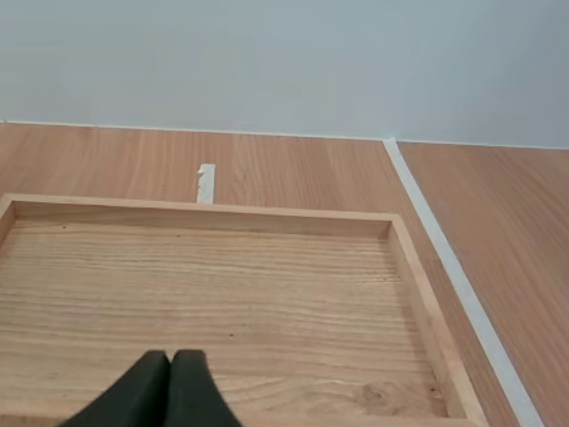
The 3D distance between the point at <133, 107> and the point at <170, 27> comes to 0.079 metres.
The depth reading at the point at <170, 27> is 0.409 metres.
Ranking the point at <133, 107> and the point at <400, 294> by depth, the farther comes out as the point at <133, 107>.
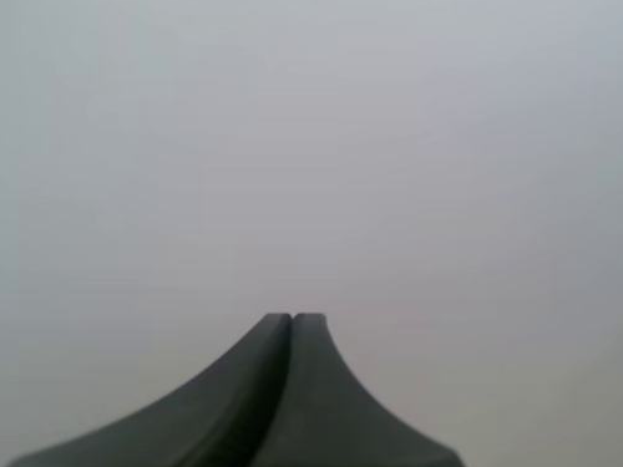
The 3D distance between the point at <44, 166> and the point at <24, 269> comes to 0.098 metres.
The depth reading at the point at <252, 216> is 0.453 metres.
